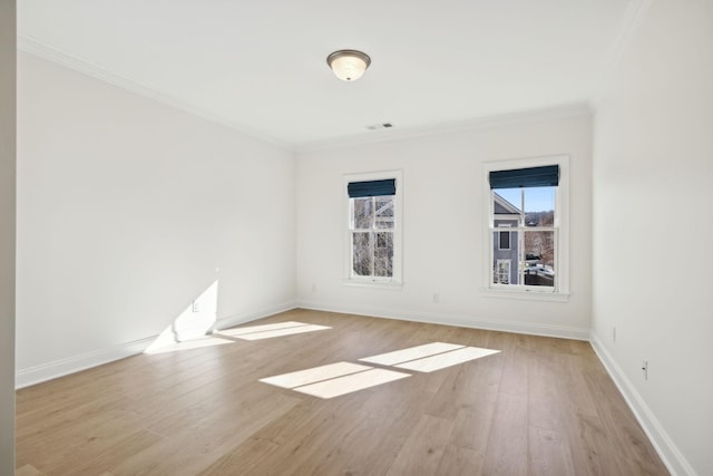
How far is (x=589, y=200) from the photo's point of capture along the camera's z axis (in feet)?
13.4

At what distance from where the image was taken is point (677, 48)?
6.03ft

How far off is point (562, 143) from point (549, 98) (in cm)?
63

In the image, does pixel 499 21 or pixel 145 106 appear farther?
pixel 145 106

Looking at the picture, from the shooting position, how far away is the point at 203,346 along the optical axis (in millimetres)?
3906

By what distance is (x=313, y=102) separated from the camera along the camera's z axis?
4004 millimetres

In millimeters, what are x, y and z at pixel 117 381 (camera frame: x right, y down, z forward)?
(-2003, 1205, 2928)

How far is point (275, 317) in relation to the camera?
5.30 metres

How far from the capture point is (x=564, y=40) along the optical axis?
9.06ft

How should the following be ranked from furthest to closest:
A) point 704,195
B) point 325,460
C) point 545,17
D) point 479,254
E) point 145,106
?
point 479,254, point 145,106, point 545,17, point 325,460, point 704,195

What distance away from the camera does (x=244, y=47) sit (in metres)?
2.85

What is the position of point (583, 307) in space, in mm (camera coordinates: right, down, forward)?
(2675, 815, 4121)

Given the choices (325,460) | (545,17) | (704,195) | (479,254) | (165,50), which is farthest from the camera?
(479,254)

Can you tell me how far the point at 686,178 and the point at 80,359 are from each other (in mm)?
4572

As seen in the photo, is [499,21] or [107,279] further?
[107,279]

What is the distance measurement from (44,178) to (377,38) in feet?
9.73

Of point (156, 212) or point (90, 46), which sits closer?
point (90, 46)

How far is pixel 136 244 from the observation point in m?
3.59

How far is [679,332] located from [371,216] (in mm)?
4076

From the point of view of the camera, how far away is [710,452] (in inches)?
57.8

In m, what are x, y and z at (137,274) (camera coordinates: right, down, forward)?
(-2.25, 0.38, 3.59)

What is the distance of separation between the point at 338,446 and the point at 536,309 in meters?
3.31

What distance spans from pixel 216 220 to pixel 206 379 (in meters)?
2.16
